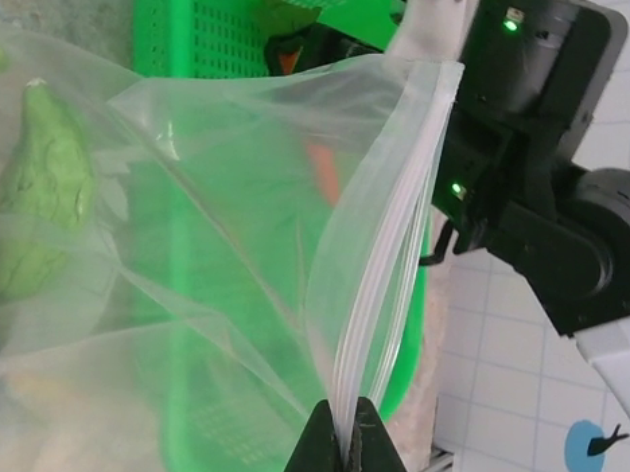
Find which of the point at x=260, y=65 and the point at x=513, y=90 lies farther from the camera. Reply in plain English. The point at x=260, y=65.
Find which of the point at x=101, y=394 and the point at x=552, y=233 lies farther from the camera. Reply in plain English. The point at x=101, y=394.
From where this photo was taken, how far away is the point at x=191, y=112? Reply in plain English. Its depth is about 31.2 cm.
What's the distance to the point at x=111, y=316 from the camera position? Reply in plain English. 33.6 cm.
what depth is the point at x=32, y=292 at
Reply in plain English. About 30.6 cm.
Please compute the straight-line distance between the point at x=260, y=65 and the point at x=552, y=233. Reply in plain English. Approximately 27.8 cm.
